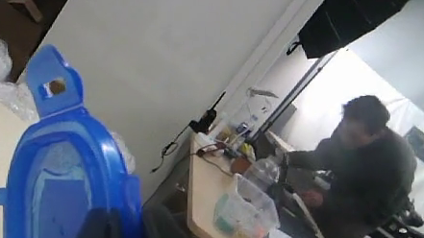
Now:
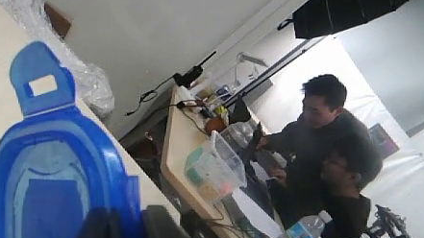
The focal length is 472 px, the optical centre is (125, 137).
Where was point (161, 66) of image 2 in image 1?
[177, 114]
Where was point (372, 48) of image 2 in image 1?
[388, 52]
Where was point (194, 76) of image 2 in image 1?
[210, 120]
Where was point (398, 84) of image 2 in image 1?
out of view
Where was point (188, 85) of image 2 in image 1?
[206, 130]
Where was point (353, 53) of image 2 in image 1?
[370, 61]
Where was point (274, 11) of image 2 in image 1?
[275, 41]
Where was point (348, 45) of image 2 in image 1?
[363, 54]
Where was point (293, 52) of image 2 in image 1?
[309, 72]
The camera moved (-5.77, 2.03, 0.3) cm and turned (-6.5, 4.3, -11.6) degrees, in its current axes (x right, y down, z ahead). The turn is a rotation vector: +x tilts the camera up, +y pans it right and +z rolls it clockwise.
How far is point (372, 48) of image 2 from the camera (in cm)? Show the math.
Same point in image 1: (388, 52)
Lens distortion: small
With the camera's turn undone = (388, 52) rotated by (6.5, -4.3, 11.6) degrees = (365, 51)
Disparity in x = 365 - 372 = -7 px, too small to triangulate
Depth ~ 389.1 cm
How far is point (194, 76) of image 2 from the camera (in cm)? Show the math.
Same point in image 1: (210, 120)
Lens distortion: small
With the camera's turn undone = (210, 120) rotated by (6.5, -4.3, 11.6) degrees = (182, 81)
Disparity in x = 182 - 194 = -12 px
Pixels from centre = 182 - 125 = 57 px
Depth = (focal length * move right - pixels from centre * move ahead) / disparity = (472 * (-5.77) - 57 * 0.3) / (-12) = (-2723.44 - 17.1) / (-12) = -2740.54 / (-12) = 228.4 cm
